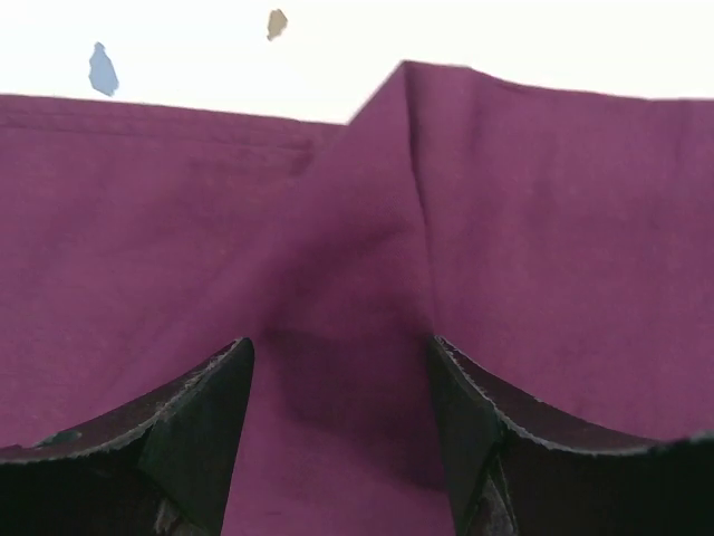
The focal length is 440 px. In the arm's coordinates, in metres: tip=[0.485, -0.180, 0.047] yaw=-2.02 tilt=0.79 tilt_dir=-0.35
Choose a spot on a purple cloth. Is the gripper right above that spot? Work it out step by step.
Purple cloth: pixel (527, 223)
Where the gripper would land: (345, 334)
Error right in the image ≈ 0.067 m
Error up in the image ≈ 0.042 m
Image right, in the arm's axes = (cos(yaw), sin(yaw)) = (cos(-2.02), sin(-2.02)) = (-0.434, -0.901)
Image up, in the arm's axes = (-sin(yaw), cos(yaw)) = (0.901, -0.434)
Move = error right × image right + error up × image up = 0.067 × (-0.434, -0.901) + 0.042 × (0.901, -0.434) = (0.009, -0.079) m
Goal = tip + move = (0.485, -0.180) + (0.009, -0.079) = (0.494, -0.259) m
Length of the move = √(0.009² + (-0.079)²) = 0.080 m
Lined up (within 0.02 m)? 0.080 ≥ 0.02, so no
